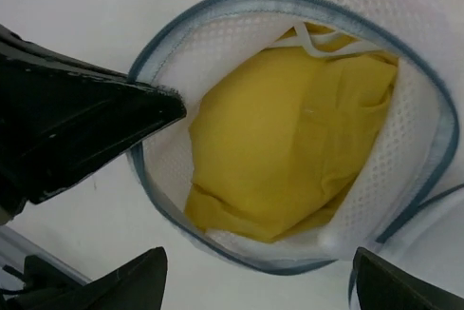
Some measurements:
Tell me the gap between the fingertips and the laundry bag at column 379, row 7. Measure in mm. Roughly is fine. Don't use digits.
One hundred eight millimetres
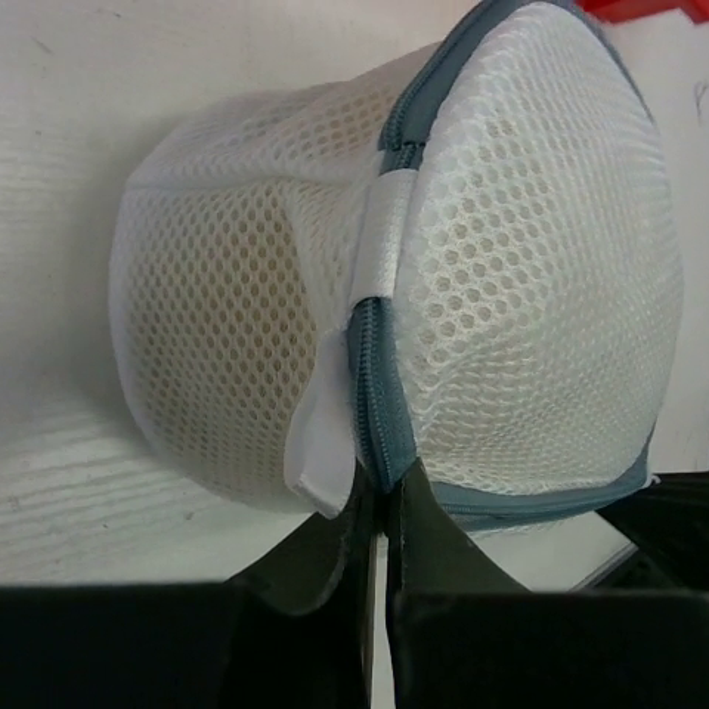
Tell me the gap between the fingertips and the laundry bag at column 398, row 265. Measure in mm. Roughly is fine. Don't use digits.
Fifty-three millimetres
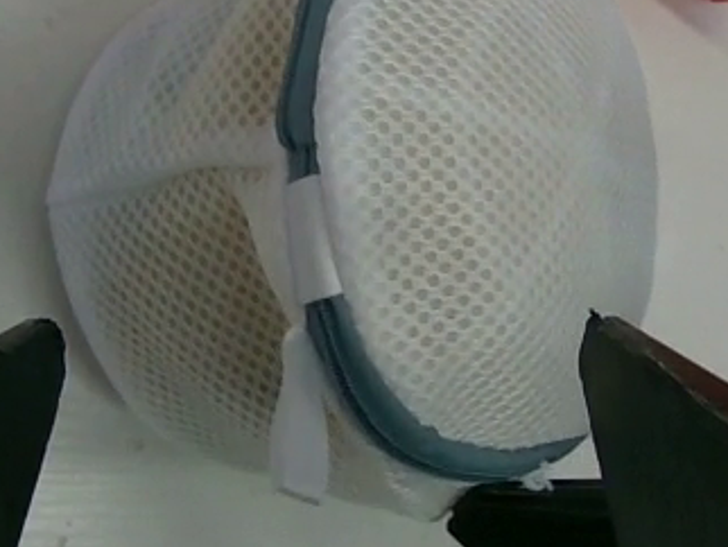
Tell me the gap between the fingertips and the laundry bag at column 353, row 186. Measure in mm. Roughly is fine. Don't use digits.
Thirty-seven millimetres
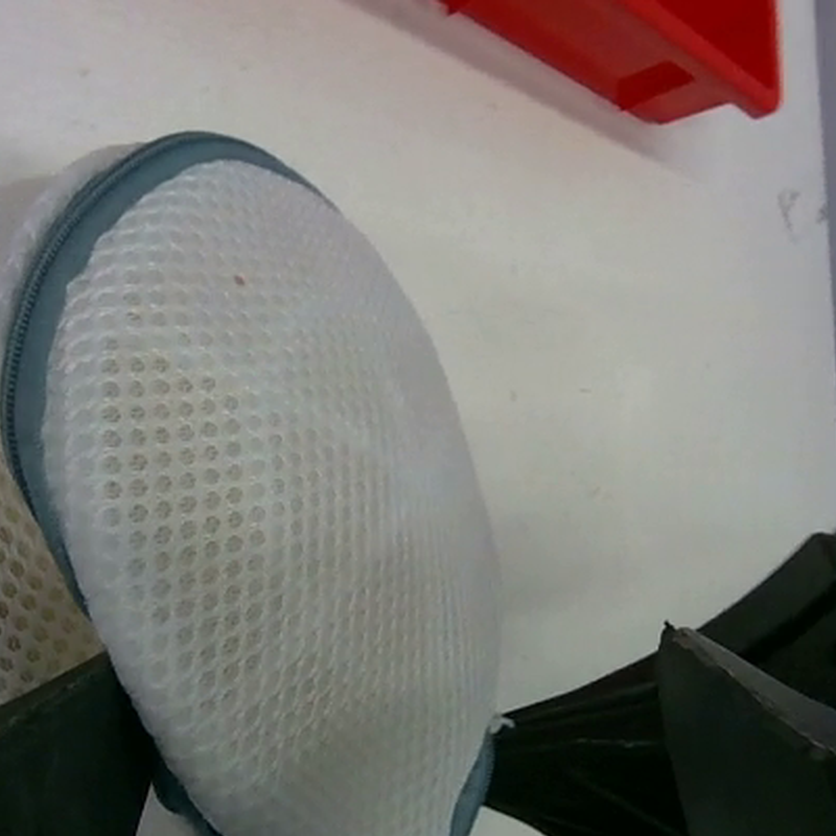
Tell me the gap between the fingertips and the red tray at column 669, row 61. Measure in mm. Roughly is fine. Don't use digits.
Three hundred ninety-eight millimetres
